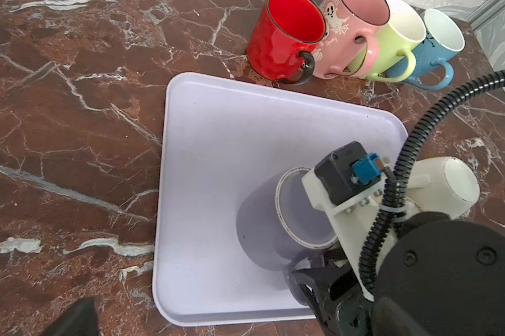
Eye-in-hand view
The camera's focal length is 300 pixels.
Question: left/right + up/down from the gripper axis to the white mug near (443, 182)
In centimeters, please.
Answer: To center the white mug near (443, 182) on the tool axis, the gripper moves 23.1 cm to the right and 9.9 cm down.

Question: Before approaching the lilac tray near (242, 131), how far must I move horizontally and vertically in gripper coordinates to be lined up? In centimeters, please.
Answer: In the tool frame, pointing the fingers straight at the lilac tray near (242, 131) calls for a shift of 0.8 cm to the right and 7.5 cm down.

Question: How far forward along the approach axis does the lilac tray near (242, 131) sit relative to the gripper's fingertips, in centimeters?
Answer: Along the tool axis, the lilac tray near (242, 131) sits beyond the tool tip by 29.9 cm.

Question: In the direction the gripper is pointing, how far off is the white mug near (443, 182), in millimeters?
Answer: To be level with the white mug near (443, 182), the gripper must still advance 221 mm.

